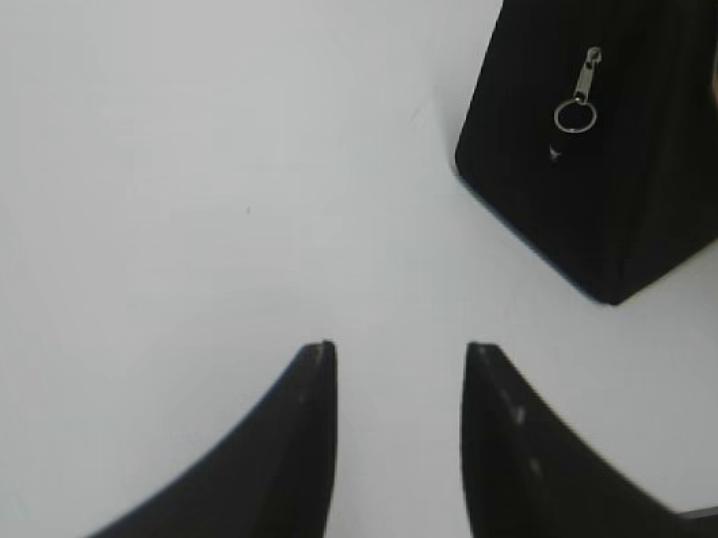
If I want the fingers aimed exactly at the zipper near 581,91, how do I shift them without going forward?
=> Shift it 10.9 cm right and 0.1 cm up.
Along the viewing direction, how far away is the zipper near 581,91?
=> Maybe 38.7 cm.
